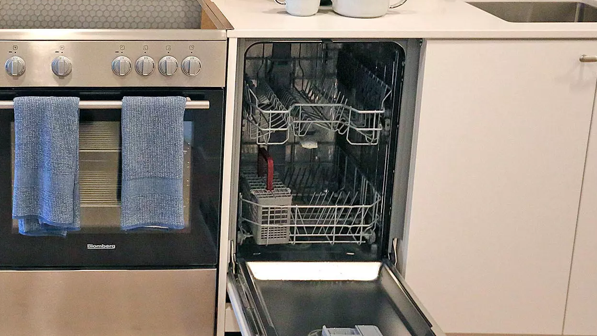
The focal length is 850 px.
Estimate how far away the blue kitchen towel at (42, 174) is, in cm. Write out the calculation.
Edges: (46, 96), (45, 235)
Physical size ≈ 35.0 cm
Apparent size = √((46 - 45)² + (235 - 96)²) = 139 px
Depth = focal length × physical size / apparent size = 850 × 35.0 / 139 = 214.0 cm
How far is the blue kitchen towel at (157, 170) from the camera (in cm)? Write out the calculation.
Edges: (153, 96), (153, 228)
Physical size ≈ 33.8 cm
Apparent size = 228 - 96 = 132 px
Depth = focal length × physical size / apparent size = 850 × 33.8 / 132 = 217.7 cm
